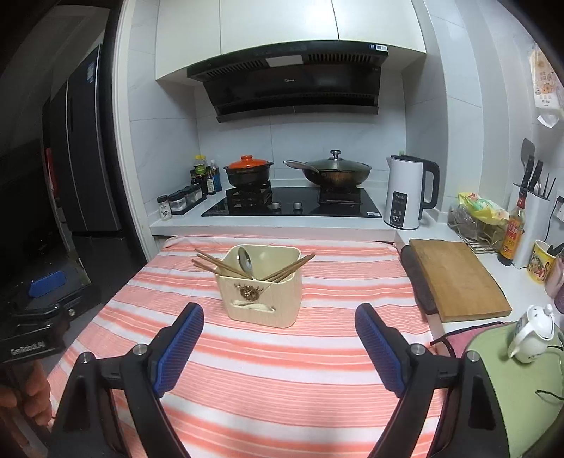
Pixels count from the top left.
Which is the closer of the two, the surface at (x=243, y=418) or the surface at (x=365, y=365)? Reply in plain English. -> From the camera's viewpoint, the closer of the surface at (x=243, y=418) and the surface at (x=365, y=365) is the surface at (x=243, y=418).
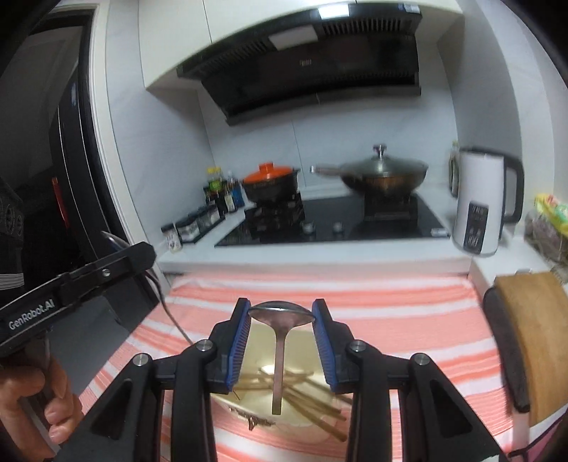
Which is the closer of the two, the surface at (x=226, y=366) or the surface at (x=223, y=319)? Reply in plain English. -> From the camera's viewpoint, the closer of the surface at (x=226, y=366) and the surface at (x=223, y=319) is the surface at (x=226, y=366).
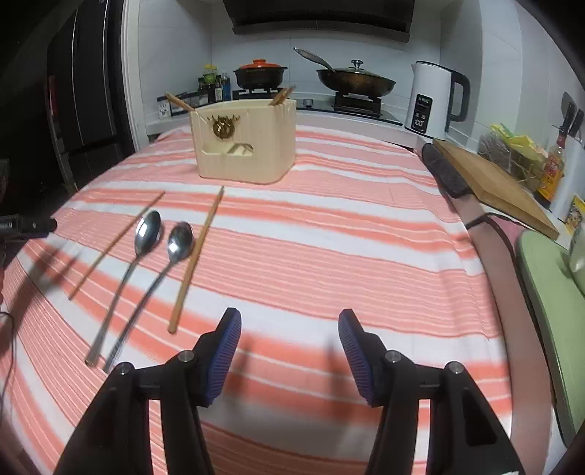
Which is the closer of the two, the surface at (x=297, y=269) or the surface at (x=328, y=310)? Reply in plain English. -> From the camera's viewpoint, the closer of the surface at (x=297, y=269) and the surface at (x=328, y=310) is the surface at (x=328, y=310).
